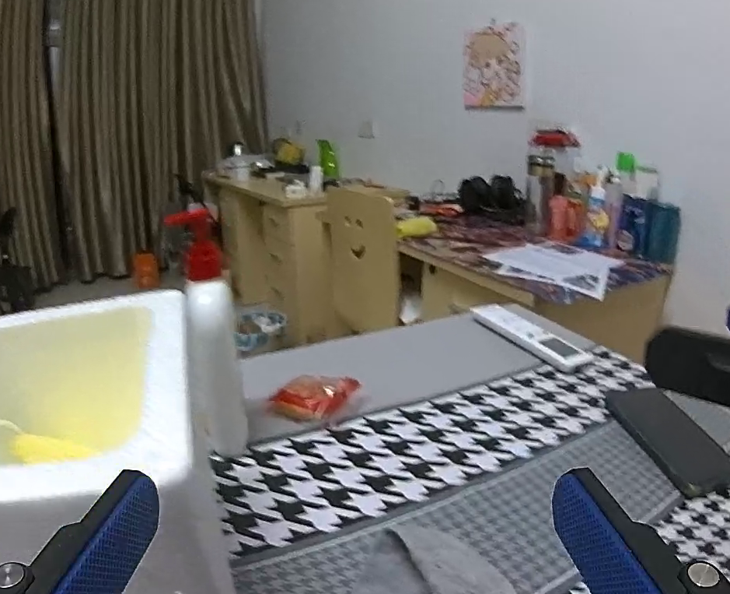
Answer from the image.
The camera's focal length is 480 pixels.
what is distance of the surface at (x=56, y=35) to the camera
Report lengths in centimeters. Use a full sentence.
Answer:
The range from the camera to the surface at (x=56, y=35) is 275.9 cm.
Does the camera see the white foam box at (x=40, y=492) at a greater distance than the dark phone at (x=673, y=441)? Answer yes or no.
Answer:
no
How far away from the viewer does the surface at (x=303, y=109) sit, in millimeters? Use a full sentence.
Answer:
Looking through the camera, the surface at (x=303, y=109) is about 2999 mm away.
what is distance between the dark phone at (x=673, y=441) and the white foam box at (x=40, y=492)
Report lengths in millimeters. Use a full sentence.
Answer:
Measured in 3D, the distance from the dark phone at (x=673, y=441) to the white foam box at (x=40, y=492) is 461 mm.
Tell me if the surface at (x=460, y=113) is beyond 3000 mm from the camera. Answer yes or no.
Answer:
no
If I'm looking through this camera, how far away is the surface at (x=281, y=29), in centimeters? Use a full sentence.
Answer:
The camera sees the surface at (x=281, y=29) at a depth of 311.2 cm.
